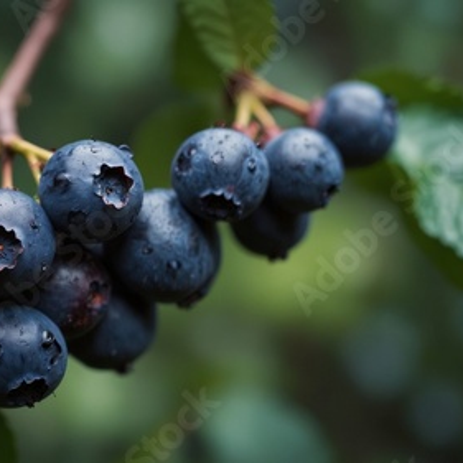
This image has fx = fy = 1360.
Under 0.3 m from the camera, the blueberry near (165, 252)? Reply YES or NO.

YES

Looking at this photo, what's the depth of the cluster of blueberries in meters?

0.173 m

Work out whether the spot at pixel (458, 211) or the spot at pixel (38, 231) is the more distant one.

The spot at pixel (458, 211)

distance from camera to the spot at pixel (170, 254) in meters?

0.169 m

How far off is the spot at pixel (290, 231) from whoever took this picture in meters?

0.184 m

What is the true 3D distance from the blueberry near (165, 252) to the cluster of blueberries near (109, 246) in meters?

0.008 m

